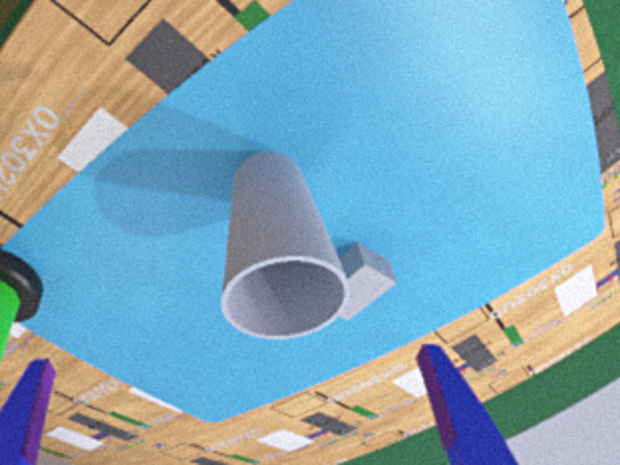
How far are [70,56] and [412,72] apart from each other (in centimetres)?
22.2

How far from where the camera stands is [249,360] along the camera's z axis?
1.601 ft

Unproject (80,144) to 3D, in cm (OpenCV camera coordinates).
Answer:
(-15.7, -6.2, 28.0)

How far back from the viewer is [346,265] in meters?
0.383

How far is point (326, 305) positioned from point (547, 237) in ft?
0.949

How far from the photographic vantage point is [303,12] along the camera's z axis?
250 mm

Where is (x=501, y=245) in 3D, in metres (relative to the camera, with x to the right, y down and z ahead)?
(0.191, 0.012, 0.424)

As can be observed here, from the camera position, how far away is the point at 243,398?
54.9 centimetres

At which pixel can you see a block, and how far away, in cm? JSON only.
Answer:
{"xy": [364, 277], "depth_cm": 37.7}

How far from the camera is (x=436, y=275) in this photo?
1.431 ft

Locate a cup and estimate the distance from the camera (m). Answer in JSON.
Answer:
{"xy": [279, 235], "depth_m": 0.236}

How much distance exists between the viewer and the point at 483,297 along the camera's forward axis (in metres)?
0.478

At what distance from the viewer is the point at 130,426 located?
1.897 ft

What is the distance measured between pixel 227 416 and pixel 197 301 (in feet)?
0.844

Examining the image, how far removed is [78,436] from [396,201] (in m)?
0.595

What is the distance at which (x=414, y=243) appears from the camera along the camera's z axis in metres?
0.400
